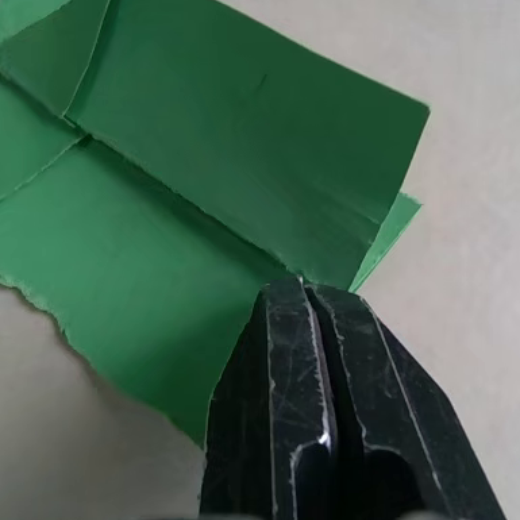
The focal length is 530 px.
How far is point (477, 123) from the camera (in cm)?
14.6
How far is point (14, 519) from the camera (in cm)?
9.1
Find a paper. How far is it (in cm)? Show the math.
Location: (169, 161)
Edge pixels: (79, 352), (245, 18)
Size in pixels = √((245 − 79)² + (352 − 18)²) = 373 px
Actual size ≈ 7.9 cm
Depth = focal length × actual size / size in pixels = 530 × 7.9 / 373 = 11.2 cm
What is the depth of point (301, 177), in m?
0.11
